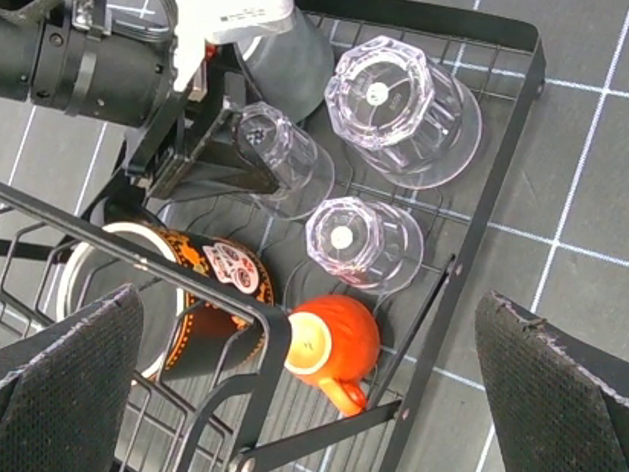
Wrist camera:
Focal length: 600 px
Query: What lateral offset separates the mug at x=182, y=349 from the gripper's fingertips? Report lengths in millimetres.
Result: Looks like 79 millimetres left.
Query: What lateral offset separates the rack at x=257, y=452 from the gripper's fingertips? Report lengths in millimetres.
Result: Looks like 19 millimetres left.
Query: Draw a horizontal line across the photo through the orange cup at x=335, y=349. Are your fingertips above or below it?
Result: In the photo, the fingertips are above the orange cup at x=335, y=349.
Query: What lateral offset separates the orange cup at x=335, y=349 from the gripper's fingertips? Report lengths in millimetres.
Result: Looks like 13 millimetres right.
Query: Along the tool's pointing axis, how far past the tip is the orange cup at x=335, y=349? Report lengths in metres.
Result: Close to 0.099 metres.
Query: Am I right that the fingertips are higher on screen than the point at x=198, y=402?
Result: Yes.
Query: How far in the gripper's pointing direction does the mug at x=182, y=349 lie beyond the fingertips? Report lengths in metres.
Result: Roughly 0.090 metres ahead of the tips.
